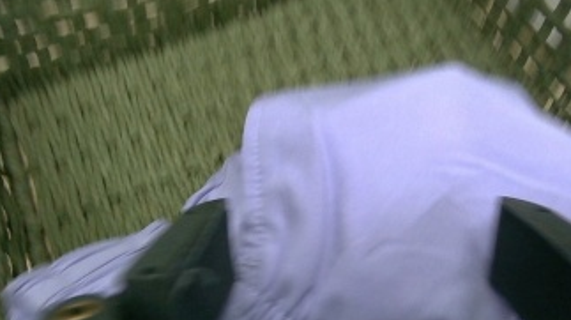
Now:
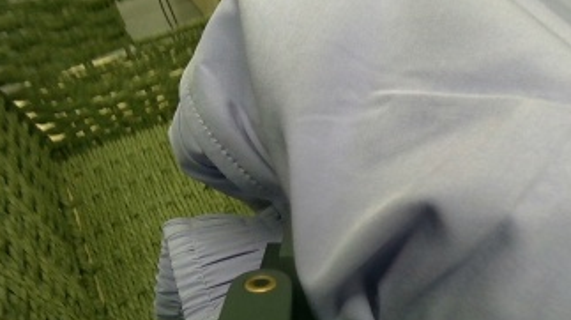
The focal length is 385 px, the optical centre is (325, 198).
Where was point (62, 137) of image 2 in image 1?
[7, 64]
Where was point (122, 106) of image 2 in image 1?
[93, 22]
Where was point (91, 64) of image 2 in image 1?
out of view
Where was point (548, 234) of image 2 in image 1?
out of view
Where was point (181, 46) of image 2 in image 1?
out of view
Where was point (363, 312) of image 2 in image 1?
out of view
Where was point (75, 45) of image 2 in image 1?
out of view
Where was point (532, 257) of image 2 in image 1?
out of view
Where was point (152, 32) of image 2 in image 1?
out of view
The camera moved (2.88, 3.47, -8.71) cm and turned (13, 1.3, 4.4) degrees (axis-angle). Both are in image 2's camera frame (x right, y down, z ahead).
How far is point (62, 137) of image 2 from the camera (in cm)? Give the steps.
Match in image 1: (7, 64)
Lens distortion: small
With the camera's turn undone = (7, 64) rotated by (-13, -1.3, -4.4) degrees = (1, 179)
Shift in x = 1 - 62 = -61 px
Pixels from centre = 1 - 325 = -324 px
Depth = (focal length * move right - pixels from centre * move ahead) / shift = (385 * 2.88 - (-324) * (-8.71)) / (-61) = (1108.8 - 2822.04) / (-61) = -1713.24 / (-61) = 28.1 cm
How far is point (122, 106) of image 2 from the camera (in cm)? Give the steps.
Match in image 1: (93, 22)
Lens distortion: small
With the camera's turn undone = (93, 22) rotated by (-13, -1.3, -4.4) degrees = (88, 135)
Shift in x = 88 - 122 = -34 px
Pixels from centre = 88 - 325 = -237 px
Depth = (focal length * move right - pixels from centre * move ahead) / shift = (385 * 2.88 - (-237) * (-8.71)) / (-34) = (1108.8 - 2064.27) / (-34) = -955.47 / (-34) = 28.1 cm
